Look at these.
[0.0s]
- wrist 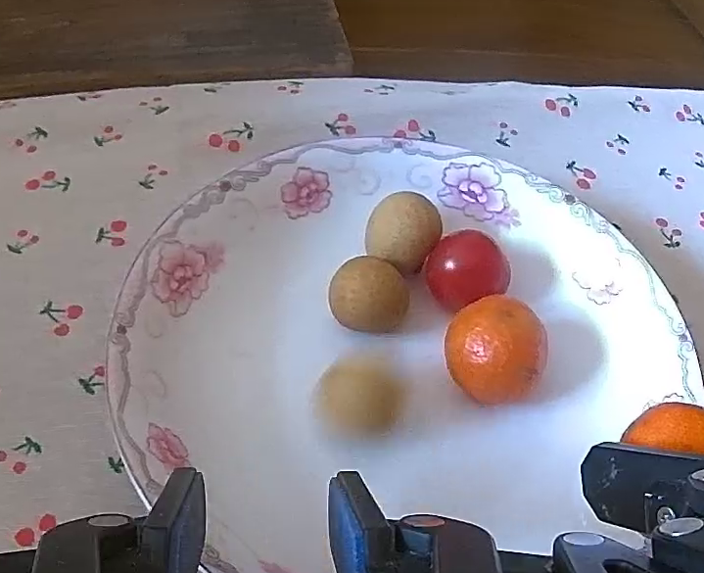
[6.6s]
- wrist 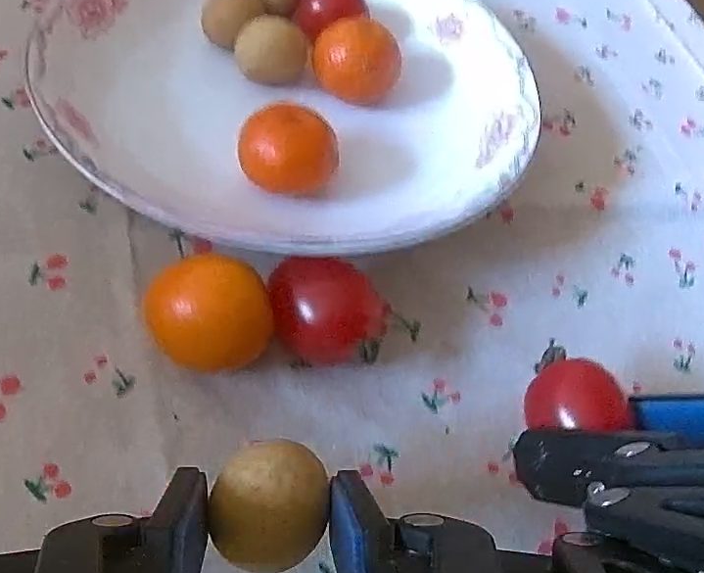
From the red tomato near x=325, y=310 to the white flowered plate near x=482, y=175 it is 8.0 cm.
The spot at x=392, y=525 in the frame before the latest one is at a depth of 11.5 cm.
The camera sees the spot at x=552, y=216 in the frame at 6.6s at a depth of 27.3 cm.
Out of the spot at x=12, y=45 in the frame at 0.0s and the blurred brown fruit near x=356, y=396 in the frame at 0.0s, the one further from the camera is the spot at x=12, y=45 in the frame at 0.0s.
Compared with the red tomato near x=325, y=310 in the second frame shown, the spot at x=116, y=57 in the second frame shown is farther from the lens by 5.6 cm.
